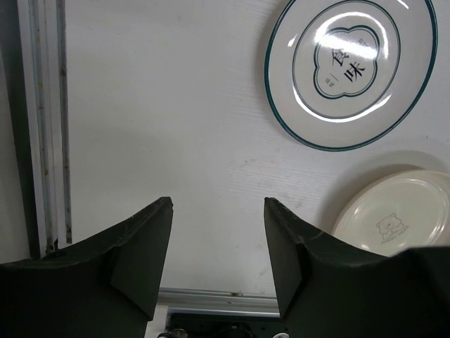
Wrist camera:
Query: What forward advance puts the fingertips level with the plate at x=349, y=65? Give it in m. Round it. Number only.
Result: 0.19
Query: Camera view: the plate at x=349, y=65 left or right of the gripper?
Result: right
